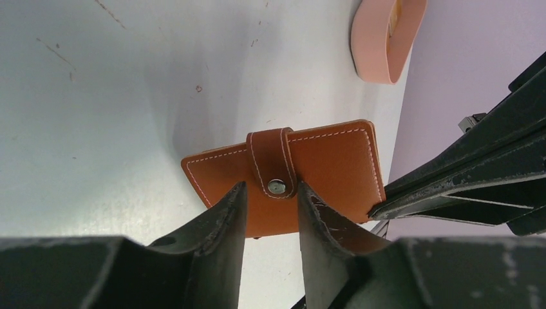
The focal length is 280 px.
The point at x=480, y=26 or the point at x=397, y=15, which one's closer?
the point at x=397, y=15
Measured from the camera, is the point at x=220, y=136 farther than the point at x=412, y=209? Write 1 for yes and 0 for no.
1
Find the distance between the point at x=362, y=107 and the point at x=386, y=181. Roughly is fine.
~27 centimeters
Using depth, how far is the point at x=220, y=136 from the point at x=397, y=15? Roughly is fine.
~35 centimeters
What depth would a depth sensor at the camera report for the point at x=319, y=105? Roughly is fine.
~29 centimeters
distance from camera to the point at x=362, y=107? Roughly is fine.
~39 centimeters
Quick one: depth of the point at x=386, y=181? Roughly is fine.
~60 centimeters
How far is it from the point at x=480, y=26 over to the point at x=412, y=209? Roughly is fine.
~58 centimeters
